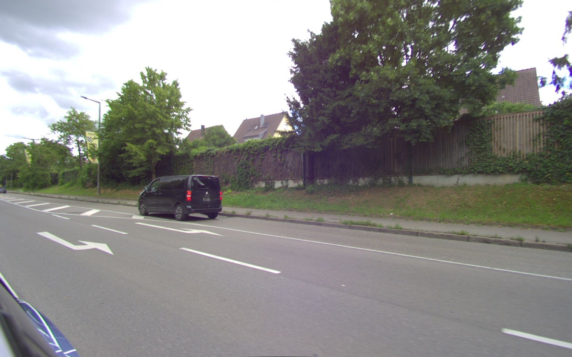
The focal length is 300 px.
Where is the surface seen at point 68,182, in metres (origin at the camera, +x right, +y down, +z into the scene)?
(-41.20, 1.00, 57.52)

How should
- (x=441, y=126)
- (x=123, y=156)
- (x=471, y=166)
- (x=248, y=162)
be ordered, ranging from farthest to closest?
(x=123, y=156)
(x=248, y=162)
(x=471, y=166)
(x=441, y=126)

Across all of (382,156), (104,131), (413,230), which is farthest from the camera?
(104,131)

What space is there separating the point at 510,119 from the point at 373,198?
647 cm

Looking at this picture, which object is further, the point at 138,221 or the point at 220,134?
the point at 220,134

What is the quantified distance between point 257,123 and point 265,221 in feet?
147

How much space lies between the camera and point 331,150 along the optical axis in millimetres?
18019

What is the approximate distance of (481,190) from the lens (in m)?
12.3

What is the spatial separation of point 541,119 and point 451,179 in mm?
3933

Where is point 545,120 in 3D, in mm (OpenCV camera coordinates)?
(10415, -2187, 11740)

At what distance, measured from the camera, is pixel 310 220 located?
1168cm

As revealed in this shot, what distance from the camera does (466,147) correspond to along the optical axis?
44.4 feet

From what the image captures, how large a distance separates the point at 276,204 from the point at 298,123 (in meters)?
4.87

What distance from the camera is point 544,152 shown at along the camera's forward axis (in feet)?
38.4

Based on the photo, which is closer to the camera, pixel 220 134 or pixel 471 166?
pixel 471 166

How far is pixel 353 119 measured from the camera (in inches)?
576

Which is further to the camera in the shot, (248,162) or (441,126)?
(248,162)

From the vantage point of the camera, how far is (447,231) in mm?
8826

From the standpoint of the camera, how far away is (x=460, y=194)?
12.6m

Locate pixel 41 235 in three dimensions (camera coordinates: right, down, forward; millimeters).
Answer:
(-7169, 1683, 8871)

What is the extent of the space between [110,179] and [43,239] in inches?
1288

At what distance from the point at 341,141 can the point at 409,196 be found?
4217mm

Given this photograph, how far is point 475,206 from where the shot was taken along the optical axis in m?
11.4
